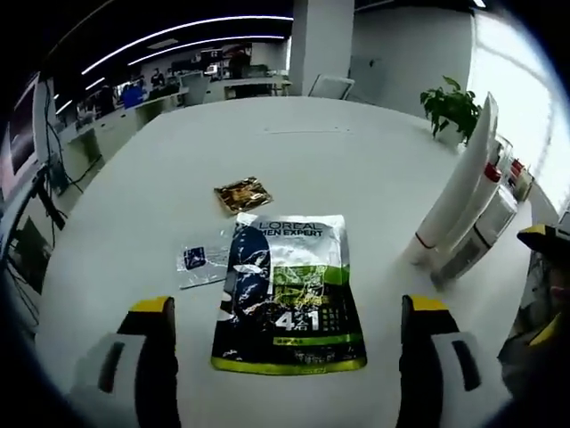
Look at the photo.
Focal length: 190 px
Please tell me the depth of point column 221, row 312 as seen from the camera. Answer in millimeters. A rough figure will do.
Maybe 133 mm.
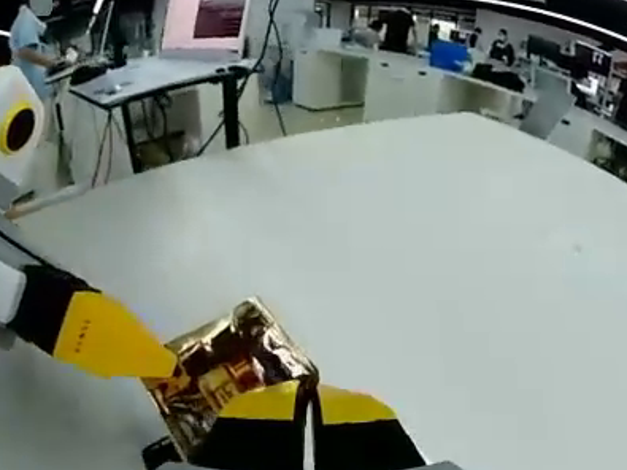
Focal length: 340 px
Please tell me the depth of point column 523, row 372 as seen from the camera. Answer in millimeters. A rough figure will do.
Maybe 195 mm.
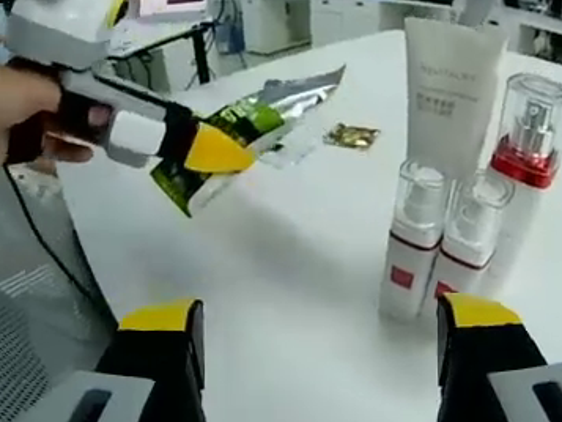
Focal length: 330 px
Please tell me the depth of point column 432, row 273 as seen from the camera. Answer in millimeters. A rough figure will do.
Maybe 179 mm.
